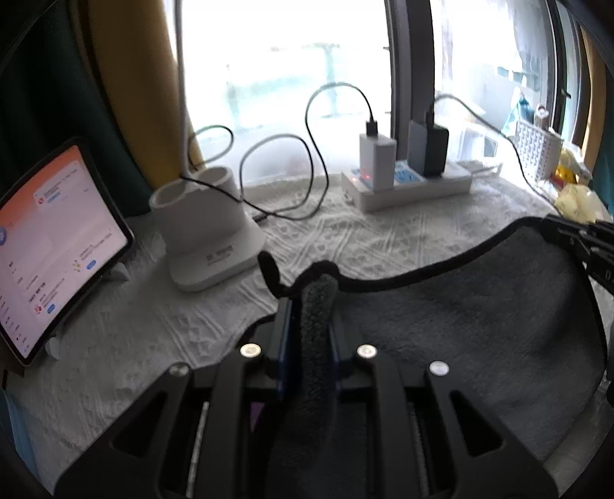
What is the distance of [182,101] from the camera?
16.0cm

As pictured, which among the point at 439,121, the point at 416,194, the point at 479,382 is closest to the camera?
the point at 479,382

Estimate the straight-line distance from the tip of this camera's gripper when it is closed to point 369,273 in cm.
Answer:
8.9

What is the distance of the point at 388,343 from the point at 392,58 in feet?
1.612

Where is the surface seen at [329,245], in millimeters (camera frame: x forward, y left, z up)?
(230, -24, 3)

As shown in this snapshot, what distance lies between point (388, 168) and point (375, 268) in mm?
116

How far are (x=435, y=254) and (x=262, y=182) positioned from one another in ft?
0.802

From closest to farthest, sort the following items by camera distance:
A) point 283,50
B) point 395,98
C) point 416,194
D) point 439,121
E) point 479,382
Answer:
1. point 479,382
2. point 416,194
3. point 283,50
4. point 395,98
5. point 439,121

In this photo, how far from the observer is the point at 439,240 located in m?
0.218

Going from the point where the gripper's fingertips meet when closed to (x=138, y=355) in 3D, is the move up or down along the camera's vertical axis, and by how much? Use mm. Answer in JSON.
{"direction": "down", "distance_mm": 56}

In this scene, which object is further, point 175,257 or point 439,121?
point 439,121

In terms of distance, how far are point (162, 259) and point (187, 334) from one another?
0.371 ft

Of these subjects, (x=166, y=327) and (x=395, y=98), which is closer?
(x=166, y=327)

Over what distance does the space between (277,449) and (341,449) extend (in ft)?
0.107

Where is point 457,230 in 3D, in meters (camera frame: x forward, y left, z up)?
(0.226, -0.173, 0.020)

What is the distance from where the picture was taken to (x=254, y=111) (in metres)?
0.353

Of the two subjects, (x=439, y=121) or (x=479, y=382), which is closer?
(x=479, y=382)

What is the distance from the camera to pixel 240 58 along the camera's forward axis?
28.3 centimetres

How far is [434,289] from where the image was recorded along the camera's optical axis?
0.170m

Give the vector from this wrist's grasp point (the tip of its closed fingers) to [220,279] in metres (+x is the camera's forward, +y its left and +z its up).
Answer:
(0.073, 0.077, 0.007)

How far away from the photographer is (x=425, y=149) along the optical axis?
24.5 centimetres

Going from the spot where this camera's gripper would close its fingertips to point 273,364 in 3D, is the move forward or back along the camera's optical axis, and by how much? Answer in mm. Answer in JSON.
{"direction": "back", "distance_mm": 61}

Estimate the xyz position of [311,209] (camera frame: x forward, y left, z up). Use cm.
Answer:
(28.0, -0.8, 4.8)

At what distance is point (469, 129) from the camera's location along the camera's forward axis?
43.7 centimetres

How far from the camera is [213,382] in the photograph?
66mm

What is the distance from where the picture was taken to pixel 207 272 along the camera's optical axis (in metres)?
0.202

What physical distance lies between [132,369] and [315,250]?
203mm
